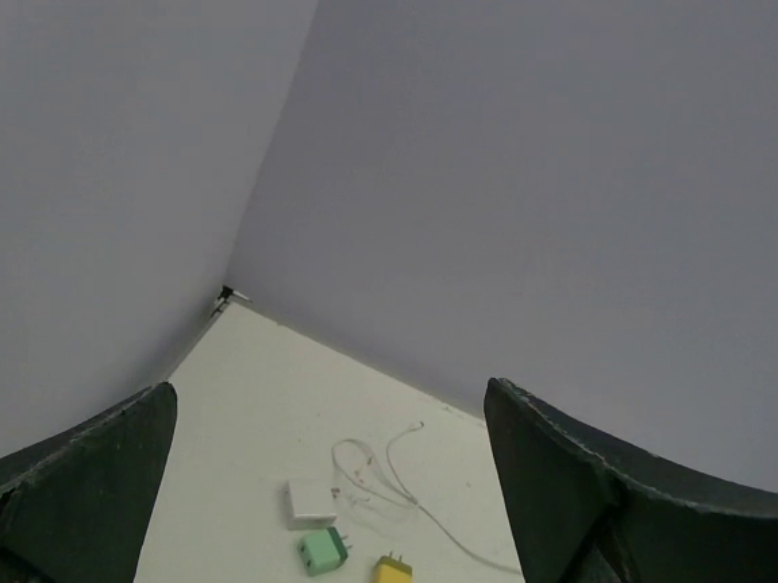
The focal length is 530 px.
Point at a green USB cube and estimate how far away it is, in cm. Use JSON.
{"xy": [323, 553], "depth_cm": 59.1}
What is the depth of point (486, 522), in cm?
75.1
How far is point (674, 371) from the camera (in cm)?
85.4
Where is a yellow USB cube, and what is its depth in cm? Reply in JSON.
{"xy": [393, 574], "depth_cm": 60.4}
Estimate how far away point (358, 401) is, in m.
0.85
